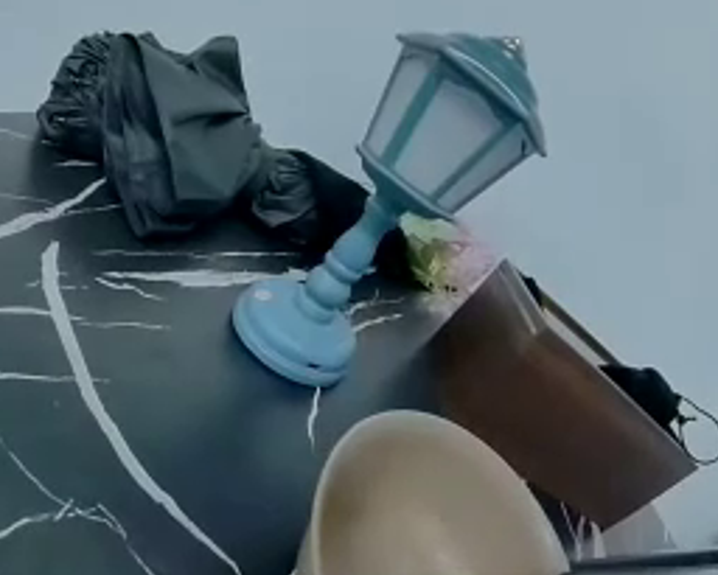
Query: does the camera sit more than 8.4 cm from the pale blue lantern lamp located at (394, 203)
(1) No
(2) Yes
Result: (2)
Query: How do the spot at pixel (660, 203) and the spot at pixel (49, 337) compare, which is closer to the camera?
(1) the spot at pixel (660, 203)
(2) the spot at pixel (49, 337)
Result: (2)
Query: Quick one: depth of the spot at pixel (9, 130)?
(1) 9.4 cm
(2) 15.0 cm
(3) 5.9 cm
(4) 24.0 cm
Result: (4)
Query: So how far away from us is the bowl located at (419, 539) in this picture?
(1) 7.0 cm
(2) 15.0 cm
Result: (2)
Query: 57 cm — is the spot at pixel (553, 374) closer than that to the camera?
(1) Yes
(2) No
Result: (1)
Query: Of the spot at pixel (486, 206) and the spot at pixel (194, 141), which is a longer way from the camera?
(1) the spot at pixel (194, 141)
(2) the spot at pixel (486, 206)
Result: (2)
Query: Say the depth of the spot at pixel (158, 189).
(1) 14.1 cm
(2) 22.7 cm
(3) 36.6 cm
Result: (2)
